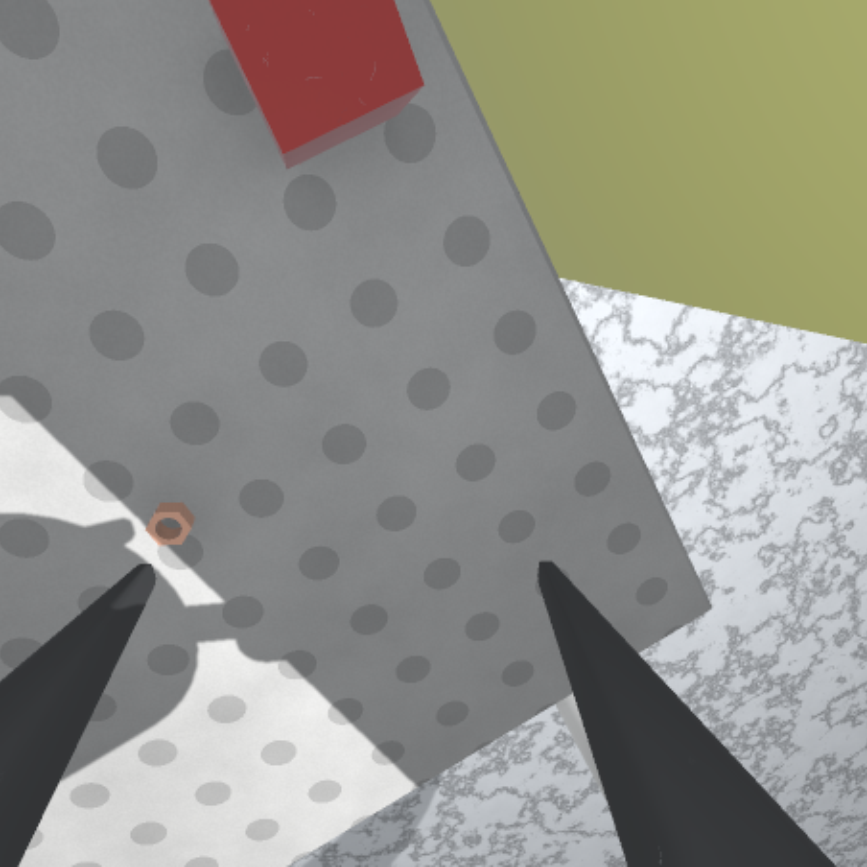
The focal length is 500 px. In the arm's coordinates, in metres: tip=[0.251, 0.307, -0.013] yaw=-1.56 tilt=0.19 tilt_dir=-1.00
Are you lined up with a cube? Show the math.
Cube: at (313, 41)
Where the gripper would land: (335, 492)
Error right in the picture ≈ -0.001 m
Error up in the picture ≈ 0.096 m
Picture right, in the arm's axes = (cos(yaw), sin(yaw)) = (cos(-1.56), sin(-1.56)) = (0.011, -1.000)
Picture up, in the arm's axes = (-sin(yaw), cos(yaw)) = (1.000, 0.011)
Move = error right × picture right + error up × picture up = -0.001 × (0.011, -1.000) + 0.096 × (1.000, 0.011) = (0.096, 0.002) m
Goal = tip + move = (0.251, 0.307) + (0.096, 0.002) = (0.347, 0.309) m
Length of the move = √(0.096² + 0.002²) = 0.096 m
Lined up (within 0.02 m)? 0.096 ≥ 0.02, so no
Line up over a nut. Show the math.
Nut: at (165, 532)
Where the gripper would land: (335, 492)
Error right in the picture ≈ -0.045 m
Error up in the picture ≈ -0.006 m
Picture right, in the arm's axes = (cos(yaw), sin(yaw)) = (cos(-1.56), sin(-1.56)) = (0.011, -1.000)
Picture up, in the arm's axes = (-sin(yaw), cos(yaw)) = (1.000, 0.011)
Move = error right × picture right + error up × picture up = -0.045 × (0.011, -1.000) + (-0.006) × (1.000, 0.011) = (-0.006, 0.045) m
Goal = tip + move = (0.251, 0.307) + (-0.006, 0.045) = (0.245, 0.352) m
Length of the move = √((-0.006)² + 0.045²) = 0.045 m
Already lined up (within 0.02 m)? 0.045 ≥ 0.02, so no
